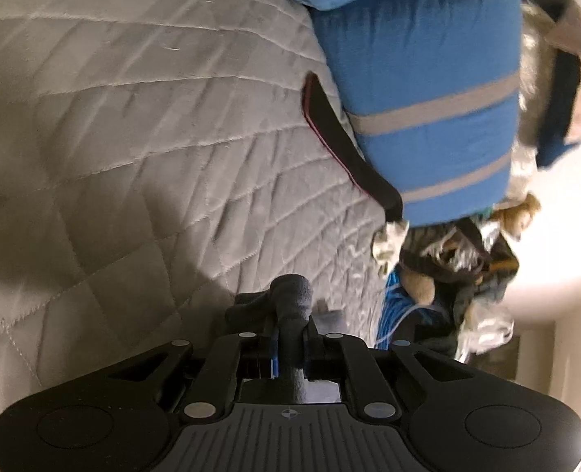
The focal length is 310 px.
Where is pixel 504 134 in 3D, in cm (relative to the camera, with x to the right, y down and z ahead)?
(40.4, -19.7, 44.9)

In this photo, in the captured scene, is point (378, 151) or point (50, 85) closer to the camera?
point (50, 85)

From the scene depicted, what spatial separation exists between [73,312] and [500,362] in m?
4.86

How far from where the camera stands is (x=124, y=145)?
129 millimetres

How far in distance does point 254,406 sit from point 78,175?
0.12m

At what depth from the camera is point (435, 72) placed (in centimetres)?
34.3

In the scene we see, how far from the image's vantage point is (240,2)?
0.642 ft

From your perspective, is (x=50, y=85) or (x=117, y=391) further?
(x=50, y=85)

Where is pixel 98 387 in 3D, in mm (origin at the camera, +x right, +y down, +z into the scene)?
(-50, 38, 60)

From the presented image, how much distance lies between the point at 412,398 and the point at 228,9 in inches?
10.28

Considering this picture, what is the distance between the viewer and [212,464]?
43 millimetres

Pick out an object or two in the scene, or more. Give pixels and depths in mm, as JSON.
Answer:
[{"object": "quilted grey bedspread", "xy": [127, 137], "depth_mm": 130}, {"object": "plush bear", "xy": [522, 215], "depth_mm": 882}, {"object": "dark strap", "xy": [348, 154], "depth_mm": 423}]

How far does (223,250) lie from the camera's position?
0.660 feet

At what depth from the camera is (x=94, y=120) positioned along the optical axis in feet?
0.37

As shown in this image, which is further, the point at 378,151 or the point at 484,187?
the point at 484,187

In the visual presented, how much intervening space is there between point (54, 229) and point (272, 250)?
18.6 cm

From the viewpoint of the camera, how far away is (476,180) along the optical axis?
1.820ft

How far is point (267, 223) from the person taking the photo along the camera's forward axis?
25.7 cm
